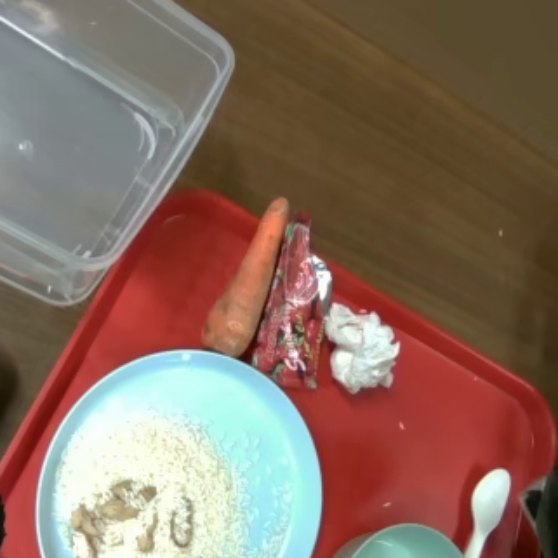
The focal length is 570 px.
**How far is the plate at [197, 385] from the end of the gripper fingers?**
roughly 300 mm

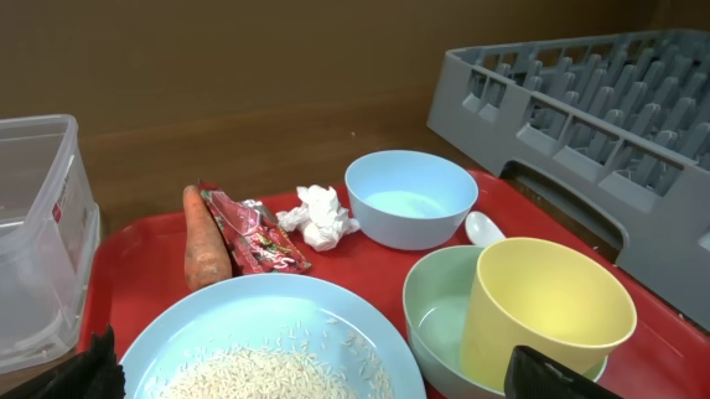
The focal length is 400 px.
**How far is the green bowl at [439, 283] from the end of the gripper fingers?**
roughly 223 mm

